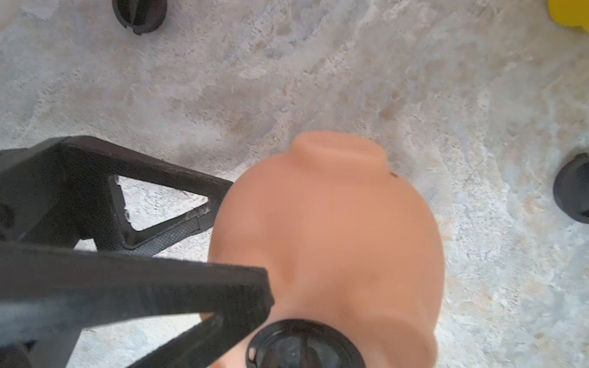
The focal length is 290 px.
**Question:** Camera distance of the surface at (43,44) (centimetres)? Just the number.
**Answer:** 20.6

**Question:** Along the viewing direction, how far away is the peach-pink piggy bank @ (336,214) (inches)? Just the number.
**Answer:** 3.8

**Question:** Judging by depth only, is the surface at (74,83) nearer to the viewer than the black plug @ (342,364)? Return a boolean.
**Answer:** false

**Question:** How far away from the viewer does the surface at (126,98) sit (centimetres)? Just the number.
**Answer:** 20.2

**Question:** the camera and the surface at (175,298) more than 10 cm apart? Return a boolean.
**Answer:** false

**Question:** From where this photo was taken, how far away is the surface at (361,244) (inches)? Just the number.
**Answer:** 3.7

